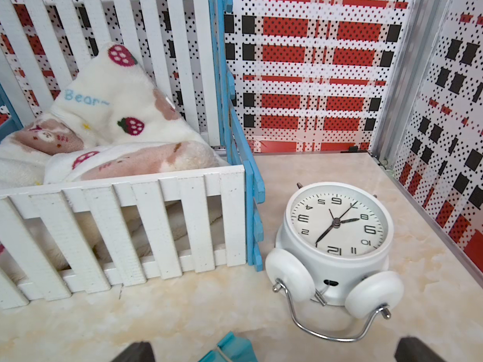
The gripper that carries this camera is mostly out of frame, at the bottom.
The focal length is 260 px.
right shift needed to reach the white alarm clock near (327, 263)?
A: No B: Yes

B

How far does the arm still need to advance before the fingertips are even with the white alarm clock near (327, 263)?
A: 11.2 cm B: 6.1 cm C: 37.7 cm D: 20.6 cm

A

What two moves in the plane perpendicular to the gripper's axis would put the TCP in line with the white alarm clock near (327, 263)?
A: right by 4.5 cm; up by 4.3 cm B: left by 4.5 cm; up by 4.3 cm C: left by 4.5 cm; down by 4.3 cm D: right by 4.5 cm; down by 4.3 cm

D

